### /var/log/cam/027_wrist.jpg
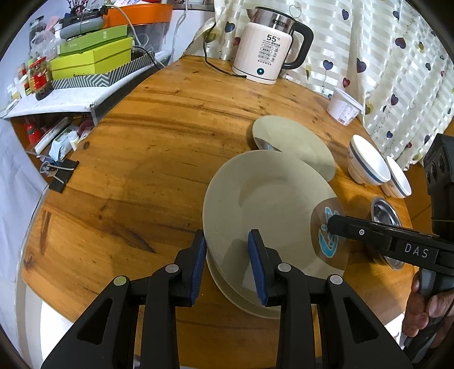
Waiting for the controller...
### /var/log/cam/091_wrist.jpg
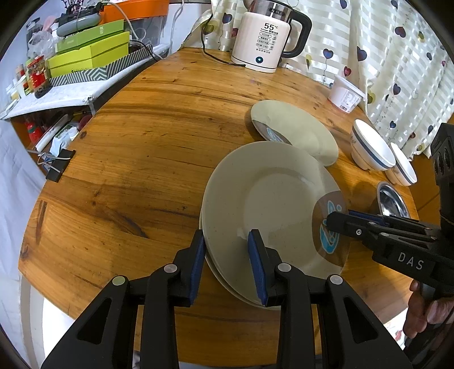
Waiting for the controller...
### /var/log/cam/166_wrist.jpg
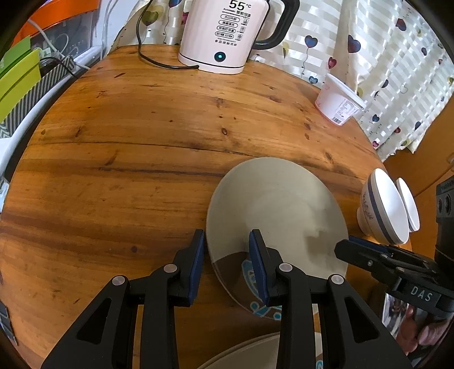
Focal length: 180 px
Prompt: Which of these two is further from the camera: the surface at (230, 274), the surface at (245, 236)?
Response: The surface at (245, 236).

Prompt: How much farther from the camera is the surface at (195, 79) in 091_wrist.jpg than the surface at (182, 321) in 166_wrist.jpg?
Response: 20.7cm.

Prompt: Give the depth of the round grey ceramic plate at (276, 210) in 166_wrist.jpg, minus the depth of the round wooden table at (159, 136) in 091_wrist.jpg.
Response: -4.8cm.

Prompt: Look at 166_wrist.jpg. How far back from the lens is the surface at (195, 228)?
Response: About 13.4cm.

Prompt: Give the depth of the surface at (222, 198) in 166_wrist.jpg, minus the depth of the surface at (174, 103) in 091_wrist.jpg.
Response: -11.0cm.

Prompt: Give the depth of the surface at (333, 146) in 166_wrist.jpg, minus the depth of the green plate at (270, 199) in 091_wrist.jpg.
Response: 11.5cm.

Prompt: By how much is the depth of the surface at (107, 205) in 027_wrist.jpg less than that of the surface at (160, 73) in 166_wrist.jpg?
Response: 7.6cm.

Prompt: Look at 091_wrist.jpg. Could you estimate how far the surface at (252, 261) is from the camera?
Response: About 10.1cm.

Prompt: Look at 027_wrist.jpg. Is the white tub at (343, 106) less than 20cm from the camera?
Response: No.

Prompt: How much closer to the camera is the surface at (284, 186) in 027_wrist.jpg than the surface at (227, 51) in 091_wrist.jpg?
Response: 32.8cm.

